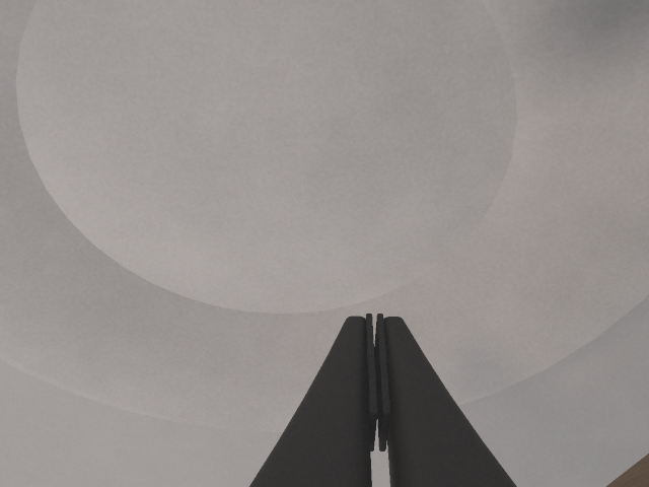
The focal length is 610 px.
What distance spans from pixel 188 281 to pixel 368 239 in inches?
1.84

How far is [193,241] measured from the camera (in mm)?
143

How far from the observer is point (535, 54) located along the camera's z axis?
0.108 metres

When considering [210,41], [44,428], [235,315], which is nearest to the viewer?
[210,41]

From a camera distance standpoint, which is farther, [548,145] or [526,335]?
[526,335]

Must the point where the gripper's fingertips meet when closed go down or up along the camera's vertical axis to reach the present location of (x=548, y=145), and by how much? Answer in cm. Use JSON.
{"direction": "up", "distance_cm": 3.4}

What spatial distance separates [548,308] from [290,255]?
2.47 inches

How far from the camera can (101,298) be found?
150 millimetres

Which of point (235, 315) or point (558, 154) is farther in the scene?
point (235, 315)

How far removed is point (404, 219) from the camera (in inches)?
5.43

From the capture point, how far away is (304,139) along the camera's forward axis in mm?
123

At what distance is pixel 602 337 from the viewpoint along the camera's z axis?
0.174m

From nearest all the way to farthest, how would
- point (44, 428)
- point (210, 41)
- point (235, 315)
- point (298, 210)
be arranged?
point (210, 41), point (298, 210), point (235, 315), point (44, 428)

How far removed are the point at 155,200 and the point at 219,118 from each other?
0.088 feet

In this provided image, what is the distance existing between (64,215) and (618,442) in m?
0.196

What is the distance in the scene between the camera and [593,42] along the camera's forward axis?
10.3cm

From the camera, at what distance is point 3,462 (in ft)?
0.739

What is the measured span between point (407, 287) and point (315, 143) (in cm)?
4.8

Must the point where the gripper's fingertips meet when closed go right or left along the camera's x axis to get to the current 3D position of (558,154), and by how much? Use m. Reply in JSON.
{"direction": "right", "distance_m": 0.039}

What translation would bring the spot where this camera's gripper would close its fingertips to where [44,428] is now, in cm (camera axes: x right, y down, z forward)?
(-10.4, 4.9, 10.8)

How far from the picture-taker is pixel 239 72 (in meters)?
0.113

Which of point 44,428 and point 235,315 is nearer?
point 235,315

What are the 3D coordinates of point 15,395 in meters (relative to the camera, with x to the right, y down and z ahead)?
(-0.099, 0.049, 0.195)

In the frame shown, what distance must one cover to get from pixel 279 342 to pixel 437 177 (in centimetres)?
6.4

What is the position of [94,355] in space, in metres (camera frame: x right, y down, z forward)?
(-0.060, 0.029, 0.158)

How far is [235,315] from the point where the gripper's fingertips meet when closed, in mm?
67

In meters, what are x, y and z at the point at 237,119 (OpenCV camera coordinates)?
(-0.017, -0.025, 0.120)
